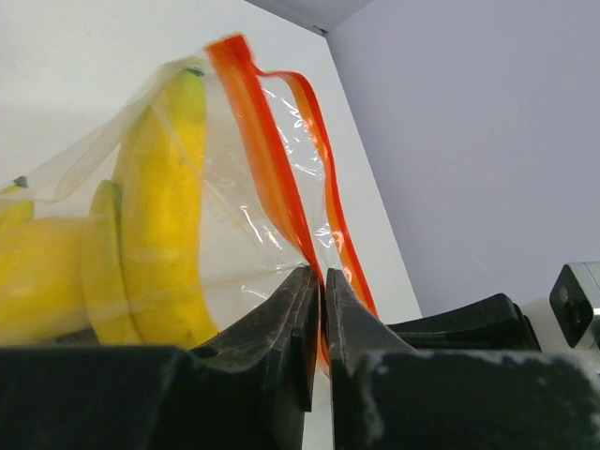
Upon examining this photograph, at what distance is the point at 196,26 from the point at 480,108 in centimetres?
47.4

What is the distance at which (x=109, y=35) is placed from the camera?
433mm

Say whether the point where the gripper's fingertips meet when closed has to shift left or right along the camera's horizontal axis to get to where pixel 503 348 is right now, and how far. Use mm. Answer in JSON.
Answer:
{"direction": "right", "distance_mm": 129}

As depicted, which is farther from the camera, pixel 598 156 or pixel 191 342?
pixel 598 156

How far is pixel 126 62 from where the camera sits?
439 mm

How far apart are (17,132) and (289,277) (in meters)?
0.319

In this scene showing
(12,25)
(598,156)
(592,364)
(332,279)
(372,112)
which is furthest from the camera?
(372,112)

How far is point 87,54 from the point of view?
16.05 inches

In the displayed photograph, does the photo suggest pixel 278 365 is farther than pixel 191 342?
No

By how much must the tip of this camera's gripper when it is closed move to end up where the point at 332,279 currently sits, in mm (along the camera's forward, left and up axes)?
(-27, -2, 2)

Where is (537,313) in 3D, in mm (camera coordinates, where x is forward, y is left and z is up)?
(263, -162, -61)

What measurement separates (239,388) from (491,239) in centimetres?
71.4

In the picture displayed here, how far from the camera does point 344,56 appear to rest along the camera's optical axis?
0.850m

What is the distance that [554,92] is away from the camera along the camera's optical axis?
613 millimetres

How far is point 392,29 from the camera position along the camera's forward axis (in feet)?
2.570

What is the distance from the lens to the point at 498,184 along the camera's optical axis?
0.671 metres

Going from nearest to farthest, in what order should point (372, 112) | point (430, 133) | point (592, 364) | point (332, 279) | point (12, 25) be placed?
point (332, 279), point (592, 364), point (12, 25), point (430, 133), point (372, 112)

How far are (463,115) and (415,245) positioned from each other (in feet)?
0.826

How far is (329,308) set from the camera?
0.341ft

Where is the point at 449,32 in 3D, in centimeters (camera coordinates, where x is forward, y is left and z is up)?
(71.3, -27.0, 34.8)

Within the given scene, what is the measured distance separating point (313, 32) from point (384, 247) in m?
0.465

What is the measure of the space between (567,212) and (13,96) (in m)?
0.709

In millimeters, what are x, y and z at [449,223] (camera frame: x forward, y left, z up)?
(724, -274, 3)

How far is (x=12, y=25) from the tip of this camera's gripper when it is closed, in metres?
0.379

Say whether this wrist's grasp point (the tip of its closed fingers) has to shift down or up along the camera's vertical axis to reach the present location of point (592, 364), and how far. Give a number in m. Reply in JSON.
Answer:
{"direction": "down", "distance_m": 0.065}

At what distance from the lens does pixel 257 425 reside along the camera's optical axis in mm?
62

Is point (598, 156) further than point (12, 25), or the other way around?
point (598, 156)
